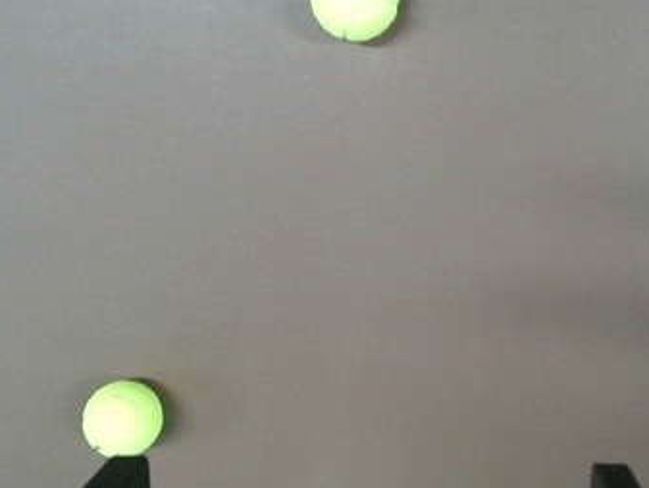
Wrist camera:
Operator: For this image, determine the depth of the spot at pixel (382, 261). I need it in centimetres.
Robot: 65.8 cm.
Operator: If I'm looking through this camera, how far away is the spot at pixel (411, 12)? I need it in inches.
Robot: 23.8 in.
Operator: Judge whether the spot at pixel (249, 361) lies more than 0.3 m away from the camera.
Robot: Yes.
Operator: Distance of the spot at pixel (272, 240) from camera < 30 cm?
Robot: No.
